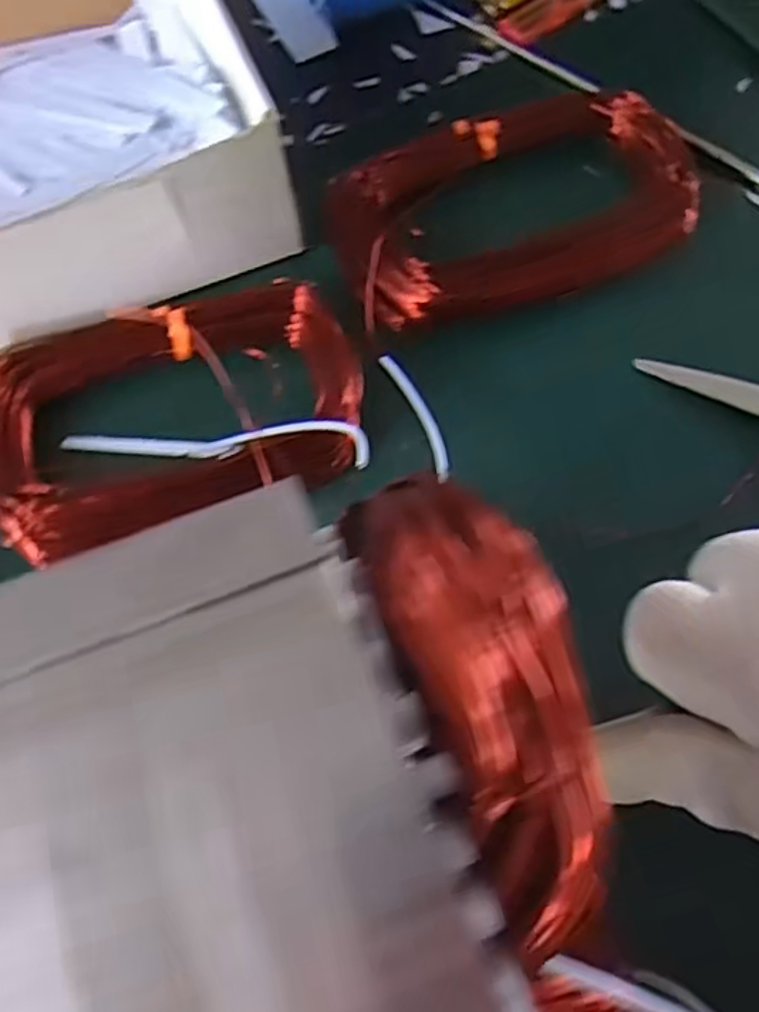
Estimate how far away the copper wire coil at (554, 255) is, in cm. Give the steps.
Edges: (333, 249), (693, 159)
True size: about 18.8 cm
Apparent size = sqrt((693 - 333)^2 + (249 - 159)^2) = 371 px
Focal length: about 800 px
Distance from the camera = focal length * true size / apparent size = 800 * 18.8 / 371 = 40.5 cm
